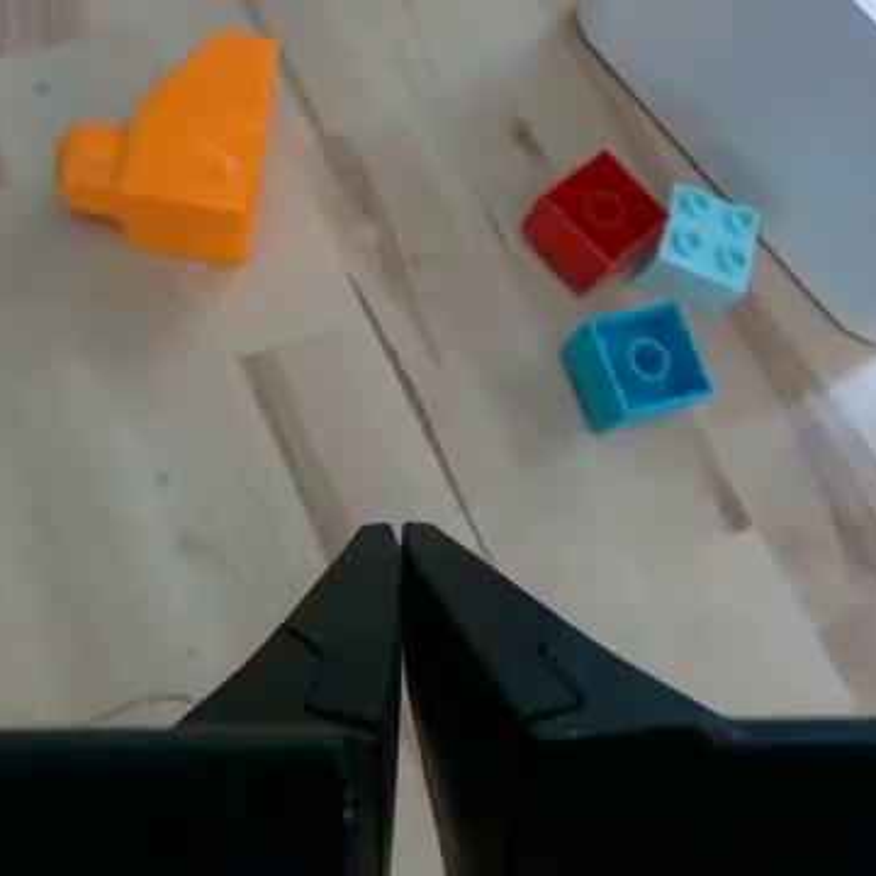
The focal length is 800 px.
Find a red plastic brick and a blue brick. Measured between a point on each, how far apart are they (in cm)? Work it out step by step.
Red plastic brick: at (599, 217), depth ≈ 26.0 cm
Blue brick: at (631, 356), depth ≈ 23.7 cm
Difference across the image ≈ 4.8 cm
Depth difference = 26.0 − 23.7 = 2.3 cm
Distance = √(difference across the image² + depth difference²) = √(4.8² + 2.3²) = 5.3 cm
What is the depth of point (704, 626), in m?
0.24
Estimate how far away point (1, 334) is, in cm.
23.4
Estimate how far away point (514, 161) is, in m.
0.28
